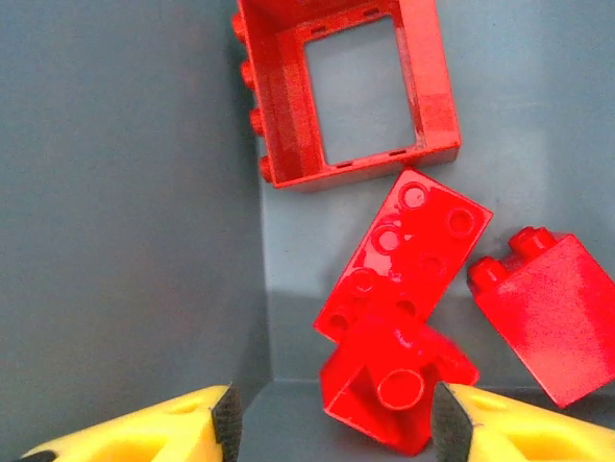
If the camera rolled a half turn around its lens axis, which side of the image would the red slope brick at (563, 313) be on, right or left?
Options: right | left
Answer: left
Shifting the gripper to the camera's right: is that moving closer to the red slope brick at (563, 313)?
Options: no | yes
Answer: yes
